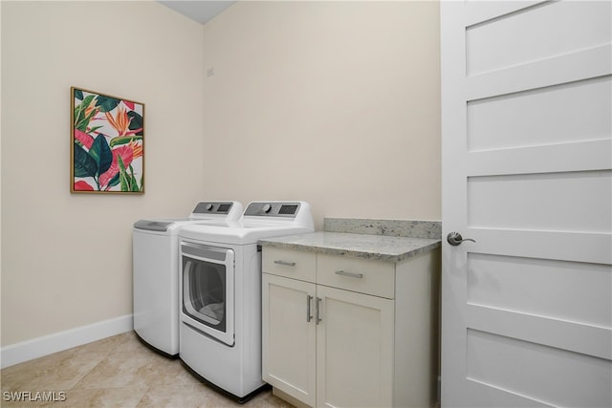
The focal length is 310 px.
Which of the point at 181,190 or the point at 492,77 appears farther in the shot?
the point at 181,190

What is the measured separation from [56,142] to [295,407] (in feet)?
8.11

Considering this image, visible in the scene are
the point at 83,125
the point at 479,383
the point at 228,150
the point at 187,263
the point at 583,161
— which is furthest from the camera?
the point at 228,150

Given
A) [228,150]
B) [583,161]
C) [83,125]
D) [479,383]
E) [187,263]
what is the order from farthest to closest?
[228,150]
[83,125]
[187,263]
[479,383]
[583,161]

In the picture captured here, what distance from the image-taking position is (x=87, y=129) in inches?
97.7

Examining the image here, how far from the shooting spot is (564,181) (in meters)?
1.32

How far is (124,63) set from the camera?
2.73 m

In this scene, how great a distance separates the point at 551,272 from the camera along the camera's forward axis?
1349 millimetres

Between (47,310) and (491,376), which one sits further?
(47,310)

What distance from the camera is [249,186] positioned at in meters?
2.91

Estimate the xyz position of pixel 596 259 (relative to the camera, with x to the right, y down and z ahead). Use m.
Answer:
(1.16, 0.22, 1.25)

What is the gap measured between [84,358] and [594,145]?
3173 millimetres

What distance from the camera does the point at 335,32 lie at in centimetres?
227

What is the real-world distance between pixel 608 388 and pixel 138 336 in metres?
2.90

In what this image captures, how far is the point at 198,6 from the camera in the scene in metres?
3.05

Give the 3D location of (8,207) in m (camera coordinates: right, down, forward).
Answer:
(-2.03, 0.03, 2.13)

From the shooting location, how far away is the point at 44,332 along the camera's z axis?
227 centimetres

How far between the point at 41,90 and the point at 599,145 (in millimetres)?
3303

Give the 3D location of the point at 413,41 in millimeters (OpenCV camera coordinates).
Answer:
(652, -986, 1897)

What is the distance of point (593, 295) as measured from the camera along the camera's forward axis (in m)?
1.26

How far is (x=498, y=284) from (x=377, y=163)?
97cm

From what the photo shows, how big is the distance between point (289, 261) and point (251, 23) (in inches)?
92.7

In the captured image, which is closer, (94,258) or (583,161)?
(583,161)
